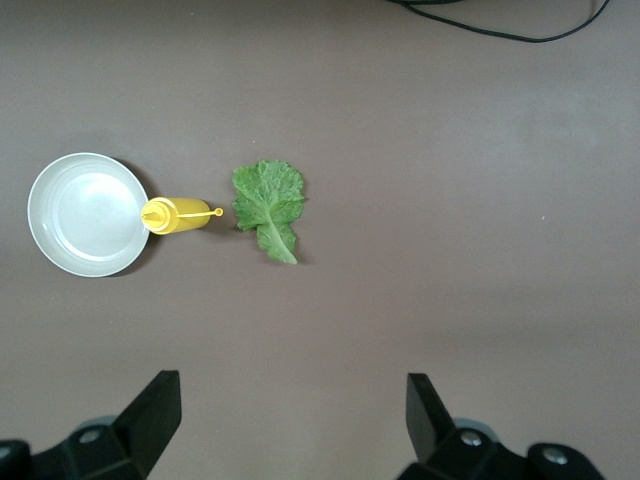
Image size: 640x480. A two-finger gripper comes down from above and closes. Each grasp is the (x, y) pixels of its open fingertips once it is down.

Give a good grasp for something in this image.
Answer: [[164, 189], [171, 240]]

